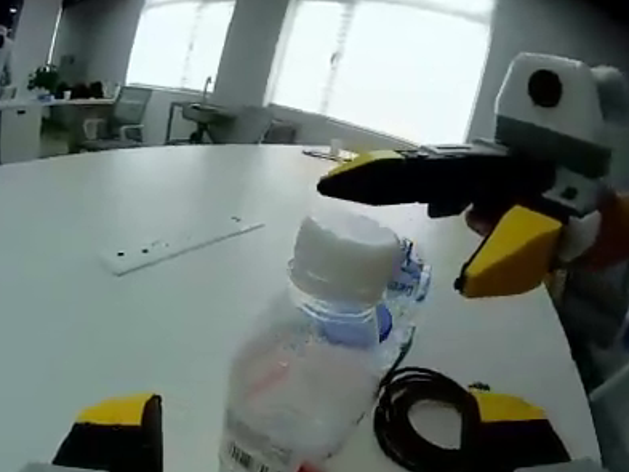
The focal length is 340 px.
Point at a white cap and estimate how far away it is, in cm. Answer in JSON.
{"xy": [346, 253], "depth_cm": 9.1}
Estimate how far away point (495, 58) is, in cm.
191.2
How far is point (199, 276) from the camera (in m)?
0.384
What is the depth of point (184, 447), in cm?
18.5
